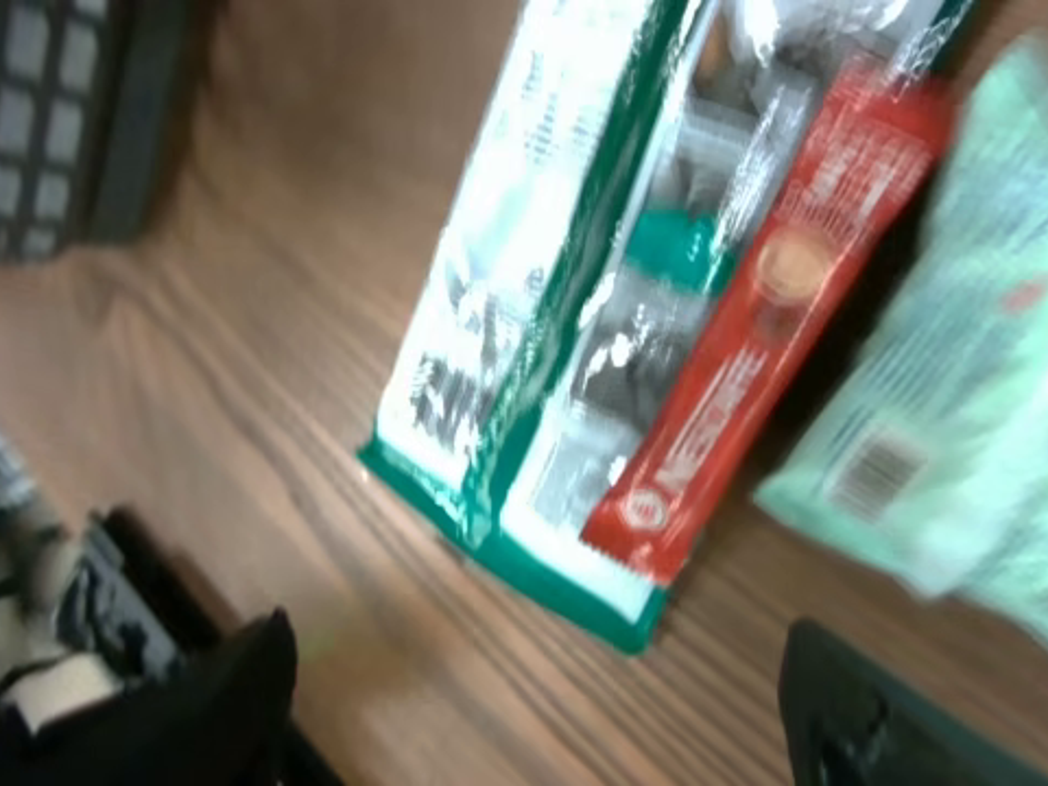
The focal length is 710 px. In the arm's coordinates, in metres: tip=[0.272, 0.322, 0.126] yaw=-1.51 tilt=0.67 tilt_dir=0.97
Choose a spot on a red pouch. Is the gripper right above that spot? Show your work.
Red pouch: at (880, 132)
Going straight down, the gripper lands at: (765, 503)
Offset right in the image ≈ 0.027 m
Offset up in the image ≈ 0.096 m
Image right, in the arm's axes = (cos(yaw), sin(yaw)) = (cos(-1.51), sin(-1.51)) = (0.061, -0.998)
Image up, in the arm's axes = (-sin(yaw), cos(yaw)) = (0.998, 0.061)
Move = offset right · image right + offset up · image up = 0.027 · (0.061, -0.998) + 0.096 · (0.998, 0.061) = (0.097, -0.021) m
Goal = tip + move = (0.272, 0.322) + (0.097, -0.021) = (0.369, 0.301) m
Distance to move = √(0.097² + (-0.021)²) = 0.099 m
Lined up (within 0.02 m)? 0.099 ≥ 0.02, so no
